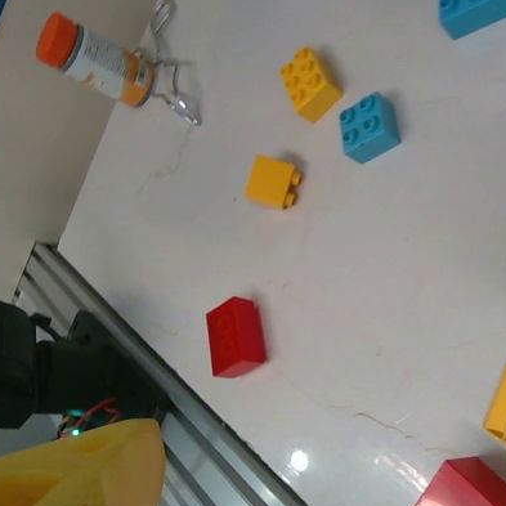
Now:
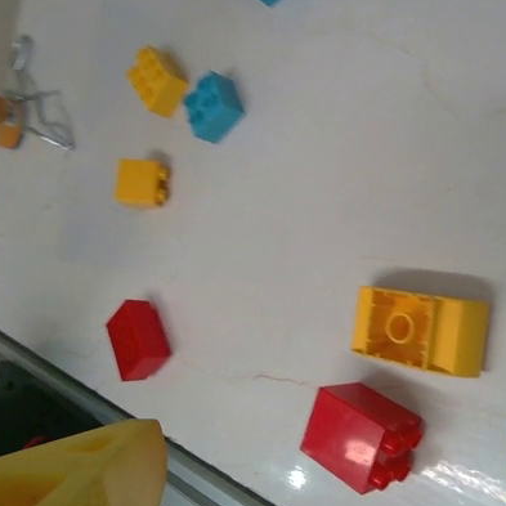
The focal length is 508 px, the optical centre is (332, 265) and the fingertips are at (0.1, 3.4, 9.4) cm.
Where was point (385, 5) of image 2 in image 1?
out of view
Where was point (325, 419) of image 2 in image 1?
[445, 492]
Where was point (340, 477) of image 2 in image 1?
out of view
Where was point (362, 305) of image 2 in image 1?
out of view
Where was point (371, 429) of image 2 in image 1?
out of view
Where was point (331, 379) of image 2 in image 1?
[447, 444]
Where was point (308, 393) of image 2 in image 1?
[415, 449]
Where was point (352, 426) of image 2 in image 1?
out of view
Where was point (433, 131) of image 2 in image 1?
out of view
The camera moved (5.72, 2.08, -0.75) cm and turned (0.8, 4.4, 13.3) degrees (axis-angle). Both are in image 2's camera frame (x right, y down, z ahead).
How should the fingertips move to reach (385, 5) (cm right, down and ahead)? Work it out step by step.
Match in image 1: out of view, so can't triangulate
Estimated depth ≈ 26.8 cm
Right of the camera = (x − centre x) × depth ÷ focal length = (385 − 332) × 26.8 ÷ 508 = 2.8 cm
Down from the camera = (y − centre y) × depth ÷ focal length = (5 − 265) × 26.8 ÷ 508 = -13.7 cm
Offset = (right, down, depth) − fingertips = (2.8, -13.7, 26.8) − (0.1, 3.4, 9.4) = (2.7, -17.1, 17.4) cm
If I closed now, would that point be between the fingertips? no
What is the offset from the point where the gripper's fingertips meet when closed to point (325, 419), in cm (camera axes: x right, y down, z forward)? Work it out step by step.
Match in image 1: (445, 492)
Lens distortion: small
With the camera's turn undone = (445, 492) rotated by (-0.8, -4.4, -13.3) degrees = (455, 469)
Parallax in x = 455 − 325 = 130 px
Pixels from centre = 455 − 332 = 123 px
Depth = (focal length × move right − pixels from centre × move ahead) ÷ parallax = (508 × 5.72 − 123 × (-0.75)) ÷ 130 = (2905.76 − (-92.25)) ÷ 130 = 2998.01 ÷ 130 = 23.1 cm
Right of the camera = (x − centre x) × depth ÷ focal length = (325 − 332) × 23.1 ÷ 508 = -0.3 cm
Down from the camera = (y − centre y) × depth ÷ focal length = (419 − 265) × 23.1 ÷ 508 = 7.0 cm
Offset = (right, down, depth) − fingertips = (-0.3, 7.0, 23.1) − (0.1, 3.4, 9.4) = (-0.4, 3.6, 13.7) cm
If I closed now, would that point be between the fingertips? no
